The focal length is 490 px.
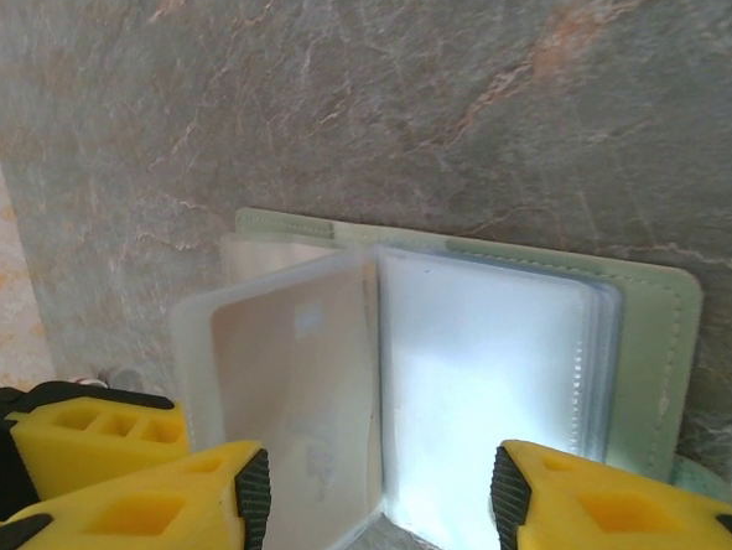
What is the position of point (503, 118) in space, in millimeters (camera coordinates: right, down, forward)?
(32, -36, 111)

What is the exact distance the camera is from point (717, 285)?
90 millimetres

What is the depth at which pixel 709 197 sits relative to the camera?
8.7cm

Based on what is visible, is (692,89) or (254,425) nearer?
(692,89)

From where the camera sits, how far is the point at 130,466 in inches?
4.89

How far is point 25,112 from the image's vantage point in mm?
374

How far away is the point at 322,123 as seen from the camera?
153 millimetres

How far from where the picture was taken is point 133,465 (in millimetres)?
124

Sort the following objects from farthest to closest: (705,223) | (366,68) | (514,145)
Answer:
(366,68) > (514,145) > (705,223)

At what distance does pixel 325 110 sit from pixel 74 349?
0.418 metres

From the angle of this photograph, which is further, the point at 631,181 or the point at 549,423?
the point at 549,423

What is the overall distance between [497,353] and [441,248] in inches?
1.25

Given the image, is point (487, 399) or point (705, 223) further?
point (487, 399)

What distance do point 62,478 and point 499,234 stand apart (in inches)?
5.07

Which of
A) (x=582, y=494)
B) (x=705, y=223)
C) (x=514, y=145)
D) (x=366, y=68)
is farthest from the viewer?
(x=366, y=68)

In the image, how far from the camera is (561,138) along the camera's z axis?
10.3 centimetres

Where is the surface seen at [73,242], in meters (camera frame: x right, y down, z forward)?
(-0.220, -0.025, 0.369)

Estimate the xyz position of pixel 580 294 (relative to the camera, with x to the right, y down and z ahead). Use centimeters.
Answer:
(4.7, 0.4, 10.5)

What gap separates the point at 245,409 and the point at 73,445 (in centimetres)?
4.7

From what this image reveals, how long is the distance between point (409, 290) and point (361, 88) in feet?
0.195

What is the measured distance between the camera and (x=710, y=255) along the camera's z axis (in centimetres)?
8.9

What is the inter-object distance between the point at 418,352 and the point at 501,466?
5.7 centimetres

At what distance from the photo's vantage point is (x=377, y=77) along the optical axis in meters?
0.134
